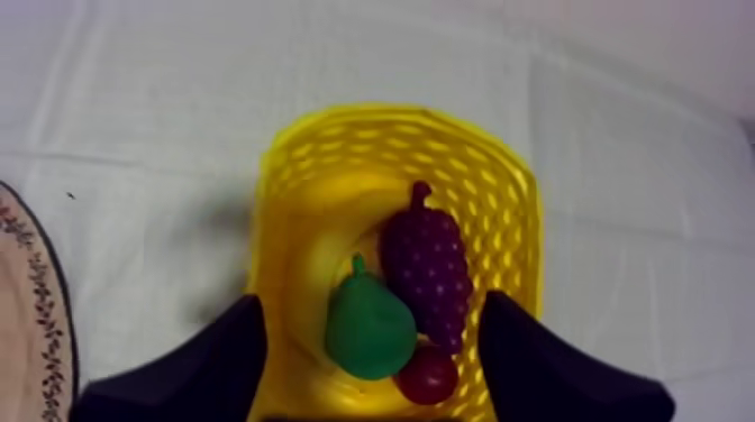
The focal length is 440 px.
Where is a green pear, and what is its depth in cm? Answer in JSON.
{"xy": [369, 332], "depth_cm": 26.3}
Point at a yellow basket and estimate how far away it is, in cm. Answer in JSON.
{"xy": [393, 117], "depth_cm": 26.4}
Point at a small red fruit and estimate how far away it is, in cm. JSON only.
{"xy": [429, 375], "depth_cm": 26.5}
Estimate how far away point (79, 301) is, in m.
0.275
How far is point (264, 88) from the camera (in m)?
0.346
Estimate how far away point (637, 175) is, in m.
0.440
